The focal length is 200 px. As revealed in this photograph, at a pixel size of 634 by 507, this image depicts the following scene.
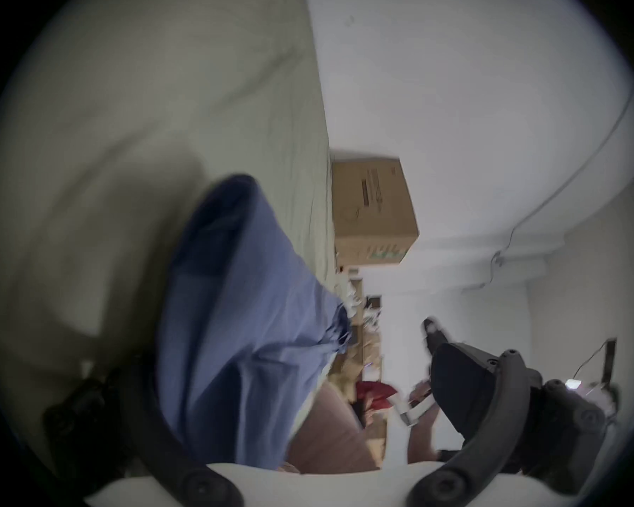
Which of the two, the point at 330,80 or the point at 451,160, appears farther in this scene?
the point at 451,160

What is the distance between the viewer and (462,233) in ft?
7.355

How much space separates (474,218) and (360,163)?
5.477 ft

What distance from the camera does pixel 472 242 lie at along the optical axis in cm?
249.0

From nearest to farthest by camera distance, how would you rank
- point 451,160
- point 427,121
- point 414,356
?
point 427,121 < point 451,160 < point 414,356

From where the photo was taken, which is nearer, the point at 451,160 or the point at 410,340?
the point at 451,160

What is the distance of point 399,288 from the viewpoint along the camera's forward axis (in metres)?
3.384

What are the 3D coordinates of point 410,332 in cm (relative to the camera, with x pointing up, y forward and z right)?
(-141.9, 317.7, 166.6)

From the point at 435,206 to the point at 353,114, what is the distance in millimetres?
1297

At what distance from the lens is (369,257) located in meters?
1.344

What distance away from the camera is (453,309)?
316.7 cm

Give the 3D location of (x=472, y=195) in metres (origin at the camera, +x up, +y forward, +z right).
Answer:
(0.550, 1.472, 1.463)

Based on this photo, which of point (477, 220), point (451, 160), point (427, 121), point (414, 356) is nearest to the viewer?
point (427, 121)

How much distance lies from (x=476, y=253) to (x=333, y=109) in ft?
10.783

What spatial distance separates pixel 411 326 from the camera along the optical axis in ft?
10.532

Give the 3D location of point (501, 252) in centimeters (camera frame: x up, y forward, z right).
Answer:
(1.2, 269.7, 342.0)

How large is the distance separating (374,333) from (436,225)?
171.1 cm

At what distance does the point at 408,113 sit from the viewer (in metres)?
0.869

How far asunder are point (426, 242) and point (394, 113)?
2.087 m

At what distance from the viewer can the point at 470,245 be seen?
2.551m

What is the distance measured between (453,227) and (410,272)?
1.511 meters

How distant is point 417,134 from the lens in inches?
39.31
